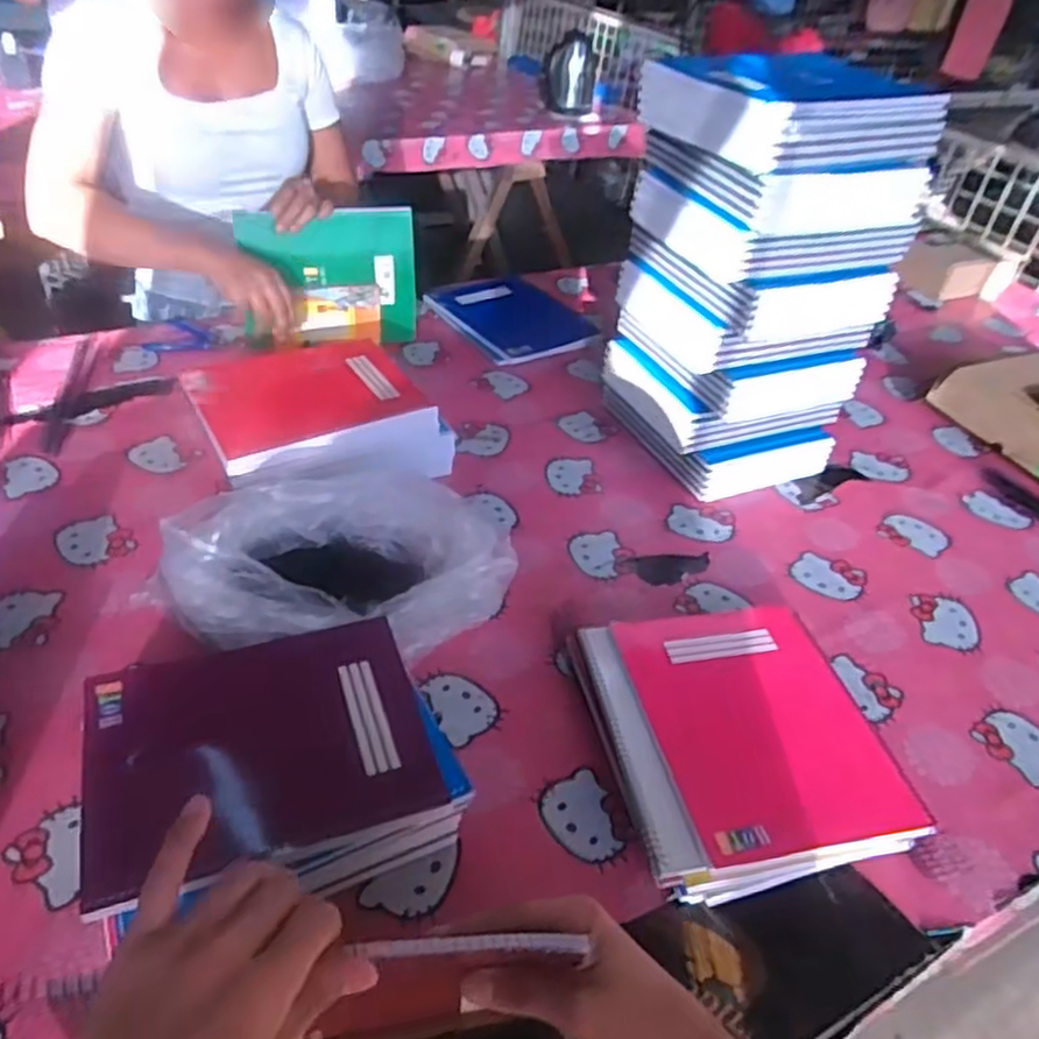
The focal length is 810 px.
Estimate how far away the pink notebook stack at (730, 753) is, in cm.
72.6
